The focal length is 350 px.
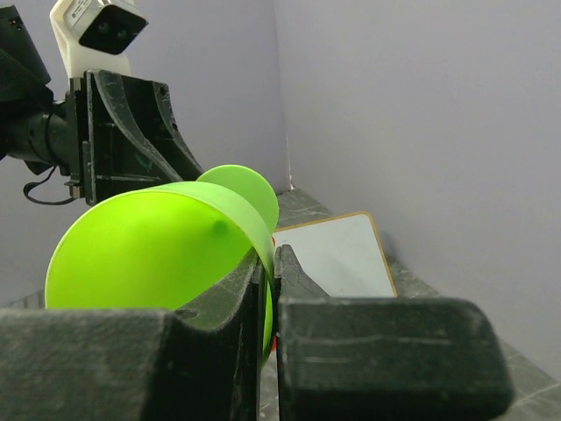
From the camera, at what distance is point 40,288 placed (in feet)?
2.72

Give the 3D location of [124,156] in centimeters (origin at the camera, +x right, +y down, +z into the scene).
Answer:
(-12.4, -3.9, 26.1)

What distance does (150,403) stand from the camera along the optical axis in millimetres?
29

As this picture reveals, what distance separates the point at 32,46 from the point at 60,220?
2.020 feet

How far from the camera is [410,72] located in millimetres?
599

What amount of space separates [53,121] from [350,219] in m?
0.60

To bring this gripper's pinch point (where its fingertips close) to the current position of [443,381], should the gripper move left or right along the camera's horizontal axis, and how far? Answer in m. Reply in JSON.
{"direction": "right", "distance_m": 0.017}

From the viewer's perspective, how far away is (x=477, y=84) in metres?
0.51

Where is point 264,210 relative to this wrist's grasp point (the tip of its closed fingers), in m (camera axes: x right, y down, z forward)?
(-0.015, -0.014, 0.126)

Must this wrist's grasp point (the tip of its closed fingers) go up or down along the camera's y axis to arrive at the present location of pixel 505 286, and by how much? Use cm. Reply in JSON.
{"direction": "down", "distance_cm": 12.4}

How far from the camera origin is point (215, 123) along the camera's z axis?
2.881ft

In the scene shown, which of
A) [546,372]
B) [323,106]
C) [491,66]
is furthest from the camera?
[323,106]

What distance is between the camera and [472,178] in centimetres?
58.0

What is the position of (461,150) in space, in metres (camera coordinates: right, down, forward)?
(0.293, -0.097, 0.576)

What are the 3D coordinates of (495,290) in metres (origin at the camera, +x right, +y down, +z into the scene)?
(0.386, 0.153, 0.632)

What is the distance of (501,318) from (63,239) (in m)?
0.74

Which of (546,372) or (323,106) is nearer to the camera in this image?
(546,372)

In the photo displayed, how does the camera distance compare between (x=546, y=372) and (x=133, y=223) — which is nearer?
(x=133, y=223)

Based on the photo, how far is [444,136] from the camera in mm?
591

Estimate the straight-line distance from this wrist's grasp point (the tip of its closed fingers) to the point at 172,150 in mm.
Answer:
179

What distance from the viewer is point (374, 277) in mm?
730

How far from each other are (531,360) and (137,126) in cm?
75.4

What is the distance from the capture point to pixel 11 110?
284 millimetres

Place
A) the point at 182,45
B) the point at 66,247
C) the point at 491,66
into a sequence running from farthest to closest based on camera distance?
the point at 182,45
the point at 491,66
the point at 66,247

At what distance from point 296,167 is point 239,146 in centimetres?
20.3

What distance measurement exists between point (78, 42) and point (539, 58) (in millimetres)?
512

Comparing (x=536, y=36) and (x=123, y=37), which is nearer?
(x=123, y=37)
